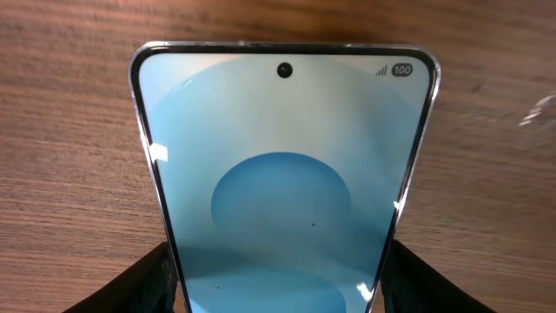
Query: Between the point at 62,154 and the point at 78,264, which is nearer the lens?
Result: The point at 62,154.
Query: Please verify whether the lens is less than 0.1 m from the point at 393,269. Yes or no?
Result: Yes.
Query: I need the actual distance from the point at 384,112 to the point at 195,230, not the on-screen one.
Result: About 0.059 m.
